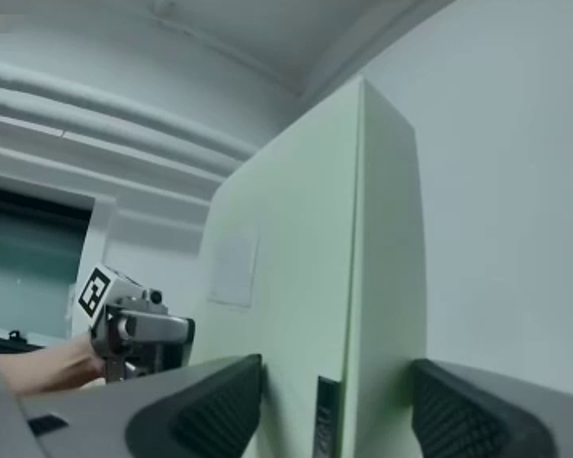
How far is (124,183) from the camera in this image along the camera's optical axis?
1.34 m

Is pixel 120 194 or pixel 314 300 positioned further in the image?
pixel 120 194

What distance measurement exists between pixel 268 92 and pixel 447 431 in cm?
227.7

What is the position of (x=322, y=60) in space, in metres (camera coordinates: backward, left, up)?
(-1.845, -0.259, 1.466)

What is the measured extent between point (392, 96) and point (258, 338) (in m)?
1.08

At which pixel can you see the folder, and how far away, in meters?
[314, 309], 0.086 meters

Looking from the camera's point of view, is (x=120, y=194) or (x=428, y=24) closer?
(x=428, y=24)

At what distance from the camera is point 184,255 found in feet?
4.70

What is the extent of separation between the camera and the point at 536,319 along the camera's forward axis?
32.8 centimetres

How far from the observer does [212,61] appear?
1.75 m

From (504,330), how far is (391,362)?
57.9 centimetres

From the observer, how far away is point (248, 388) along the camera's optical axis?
0.09 m

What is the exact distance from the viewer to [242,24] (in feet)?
5.36

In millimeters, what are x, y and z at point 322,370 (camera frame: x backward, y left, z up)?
(-75, -11, -49)

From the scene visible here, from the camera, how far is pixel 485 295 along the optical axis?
1.462ft

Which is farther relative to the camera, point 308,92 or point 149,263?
point 308,92

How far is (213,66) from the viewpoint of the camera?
1743 mm

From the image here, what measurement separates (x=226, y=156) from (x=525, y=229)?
4.348 ft
